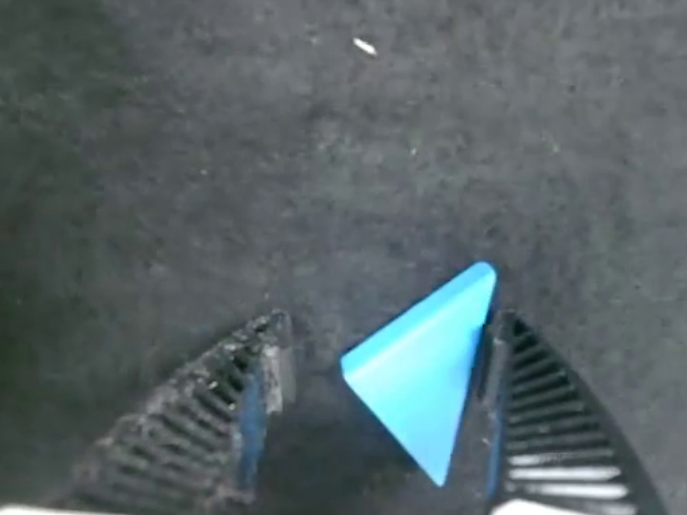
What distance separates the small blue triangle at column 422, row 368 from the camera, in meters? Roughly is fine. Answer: Approx. 0.13 meters
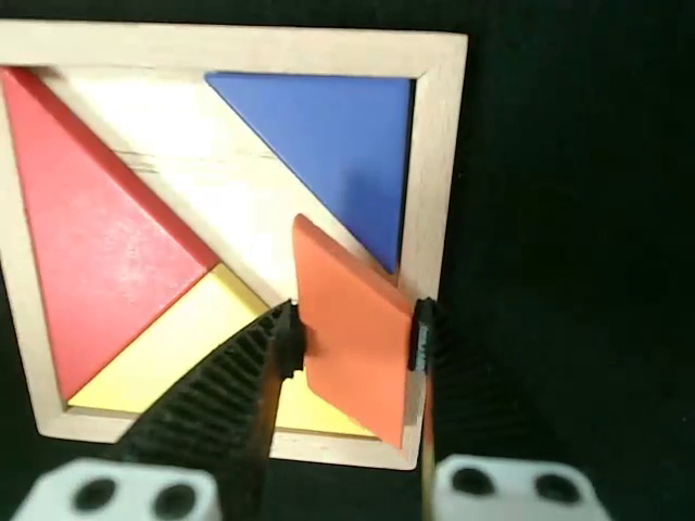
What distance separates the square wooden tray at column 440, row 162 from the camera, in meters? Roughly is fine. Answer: Approx. 0.12 meters
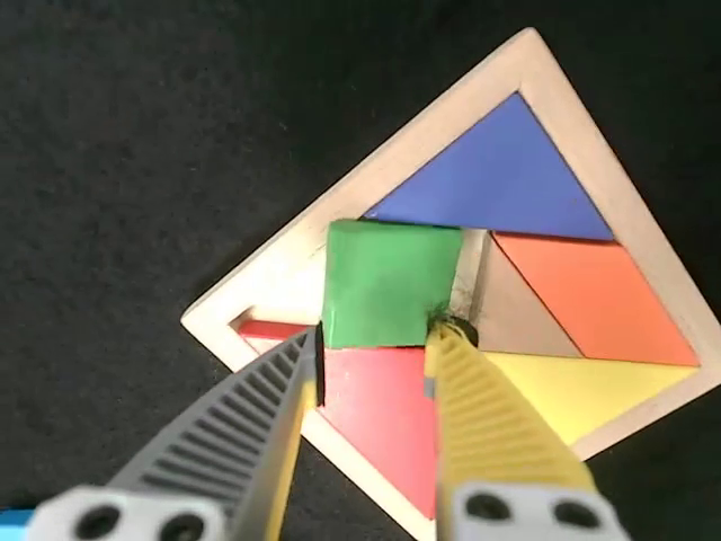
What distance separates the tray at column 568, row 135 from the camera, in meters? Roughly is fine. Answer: Approx. 0.12 meters
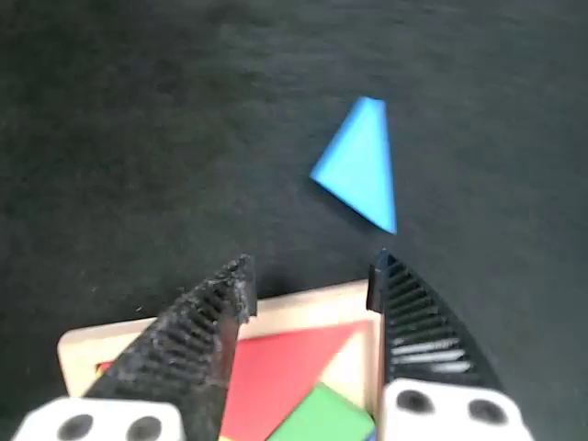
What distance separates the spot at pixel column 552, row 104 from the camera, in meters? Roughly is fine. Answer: Approx. 0.17 meters
